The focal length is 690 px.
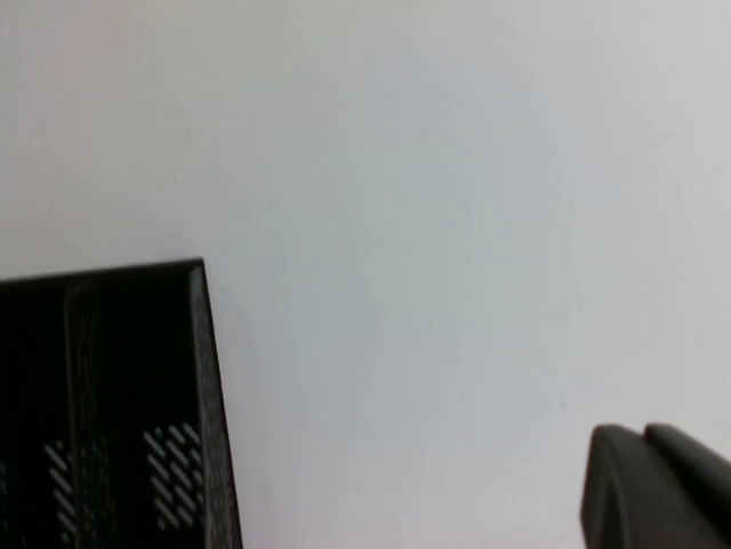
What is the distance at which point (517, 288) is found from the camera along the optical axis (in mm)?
575

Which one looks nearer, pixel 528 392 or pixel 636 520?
pixel 636 520

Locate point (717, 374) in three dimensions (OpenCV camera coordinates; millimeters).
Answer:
(306, 73, 604)

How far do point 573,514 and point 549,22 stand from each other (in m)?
0.41

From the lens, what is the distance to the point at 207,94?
1.746ft

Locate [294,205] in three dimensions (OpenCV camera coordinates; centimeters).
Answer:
(-5.5, -6.7, 55.0)

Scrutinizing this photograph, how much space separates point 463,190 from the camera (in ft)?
1.84

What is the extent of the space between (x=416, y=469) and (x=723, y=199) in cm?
34.2

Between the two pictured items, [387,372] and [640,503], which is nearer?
[640,503]

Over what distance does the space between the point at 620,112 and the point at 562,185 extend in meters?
0.07

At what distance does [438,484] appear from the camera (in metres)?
0.59

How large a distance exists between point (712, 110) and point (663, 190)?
2.92 inches

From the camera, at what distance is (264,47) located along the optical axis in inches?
20.91

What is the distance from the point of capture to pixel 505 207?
22.27 inches

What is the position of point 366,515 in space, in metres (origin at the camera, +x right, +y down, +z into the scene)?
(0.002, 0.191, 0.589)

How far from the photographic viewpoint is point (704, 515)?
0.09 meters

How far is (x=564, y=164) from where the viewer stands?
1.856 feet

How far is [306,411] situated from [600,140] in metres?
0.33

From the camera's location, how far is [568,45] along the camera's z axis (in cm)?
55.1

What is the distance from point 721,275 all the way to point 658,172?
4.15 inches
